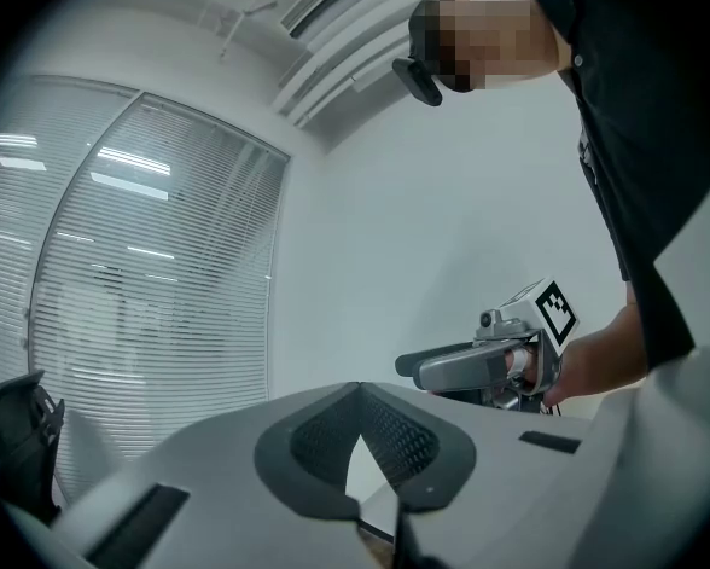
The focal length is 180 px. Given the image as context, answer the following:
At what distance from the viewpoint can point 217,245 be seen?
77.9cm

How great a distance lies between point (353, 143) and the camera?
3.815 ft

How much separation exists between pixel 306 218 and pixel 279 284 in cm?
48.6

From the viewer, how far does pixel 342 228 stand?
0.945m

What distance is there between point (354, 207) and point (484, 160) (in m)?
0.658

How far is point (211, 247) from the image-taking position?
75.6cm

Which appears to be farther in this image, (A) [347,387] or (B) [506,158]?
(B) [506,158]

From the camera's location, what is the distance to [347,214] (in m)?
0.957

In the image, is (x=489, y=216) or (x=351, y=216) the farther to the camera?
(x=351, y=216)

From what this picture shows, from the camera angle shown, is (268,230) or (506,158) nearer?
(506,158)

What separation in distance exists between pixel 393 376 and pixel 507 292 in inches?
18.86

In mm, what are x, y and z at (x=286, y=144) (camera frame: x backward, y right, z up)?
(-1167, -528, 1069)

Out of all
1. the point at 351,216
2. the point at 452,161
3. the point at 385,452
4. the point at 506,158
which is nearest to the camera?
the point at 385,452

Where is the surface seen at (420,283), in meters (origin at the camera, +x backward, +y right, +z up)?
(-0.636, 0.239, 0.005)

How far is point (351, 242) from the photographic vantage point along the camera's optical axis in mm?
876

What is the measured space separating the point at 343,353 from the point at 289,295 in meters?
0.449

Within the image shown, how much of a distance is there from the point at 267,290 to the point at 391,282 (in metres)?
0.666

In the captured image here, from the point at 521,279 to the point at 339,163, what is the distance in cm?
126.7

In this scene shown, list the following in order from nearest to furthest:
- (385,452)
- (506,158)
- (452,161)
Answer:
(385,452), (506,158), (452,161)

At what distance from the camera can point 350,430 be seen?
8.7cm

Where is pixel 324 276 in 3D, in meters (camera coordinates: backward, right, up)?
(-0.909, -0.155, 0.043)

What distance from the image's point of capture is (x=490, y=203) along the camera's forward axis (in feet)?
1.765

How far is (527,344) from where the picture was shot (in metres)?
0.127
